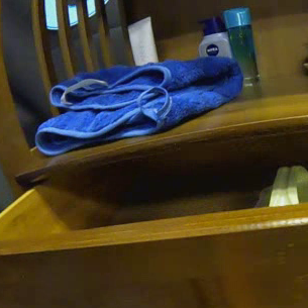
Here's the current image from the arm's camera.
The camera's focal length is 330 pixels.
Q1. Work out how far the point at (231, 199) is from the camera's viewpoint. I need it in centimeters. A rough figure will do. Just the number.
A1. 34

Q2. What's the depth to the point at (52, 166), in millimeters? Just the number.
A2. 305

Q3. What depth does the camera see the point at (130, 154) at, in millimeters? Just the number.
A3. 267

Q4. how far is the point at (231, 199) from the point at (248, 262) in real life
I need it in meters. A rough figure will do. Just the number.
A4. 0.24

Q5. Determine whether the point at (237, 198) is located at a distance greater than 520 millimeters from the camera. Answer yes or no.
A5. no

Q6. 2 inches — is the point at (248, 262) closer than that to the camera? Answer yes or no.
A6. no

